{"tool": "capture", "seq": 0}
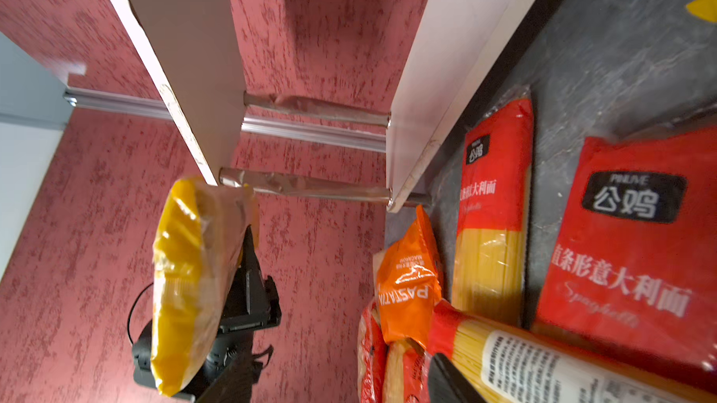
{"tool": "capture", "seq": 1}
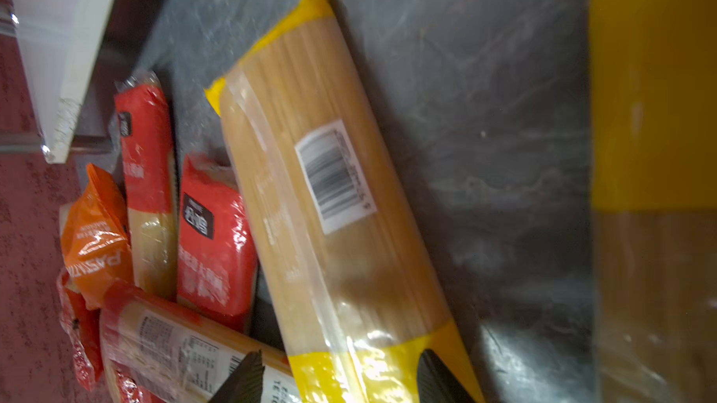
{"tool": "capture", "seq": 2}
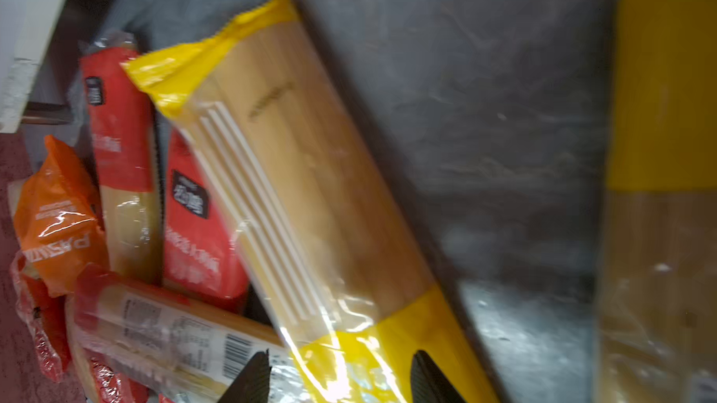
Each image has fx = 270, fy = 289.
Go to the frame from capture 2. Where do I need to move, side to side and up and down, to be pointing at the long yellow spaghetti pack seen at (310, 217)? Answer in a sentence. To center the long yellow spaghetti pack seen at (310, 217) on the tool axis, the gripper moves 1.0 cm left and 3.4 cm up.
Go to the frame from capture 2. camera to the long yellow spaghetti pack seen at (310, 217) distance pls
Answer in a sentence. Seen from the camera, the long yellow spaghetti pack seen at (310, 217) lies at a depth of 11.9 cm.
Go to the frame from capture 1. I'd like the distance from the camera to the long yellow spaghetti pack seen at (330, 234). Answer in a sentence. The distance from the camera to the long yellow spaghetti pack seen at (330, 234) comes out to 11.5 cm.
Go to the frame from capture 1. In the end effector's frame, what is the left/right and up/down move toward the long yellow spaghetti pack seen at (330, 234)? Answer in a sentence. To point right at the long yellow spaghetti pack seen at (330, 234), I need to shift 0.1 cm left and 3.0 cm up.
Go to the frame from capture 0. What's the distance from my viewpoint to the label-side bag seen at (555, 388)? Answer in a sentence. The range from the camera to the label-side bag seen at (555, 388) is 13.5 cm.
